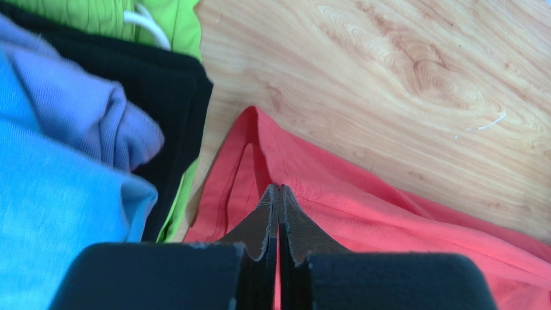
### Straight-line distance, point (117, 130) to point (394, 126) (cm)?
Close to 25.6 centimetres.

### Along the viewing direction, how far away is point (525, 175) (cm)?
I'd estimate 37.6 centimetres.

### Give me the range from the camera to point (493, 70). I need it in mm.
Maybe 330 millimetres.

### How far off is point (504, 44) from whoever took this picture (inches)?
I'd estimate 13.1 inches.

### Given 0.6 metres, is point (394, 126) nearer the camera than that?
Yes

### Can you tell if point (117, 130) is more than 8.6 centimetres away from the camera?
Yes

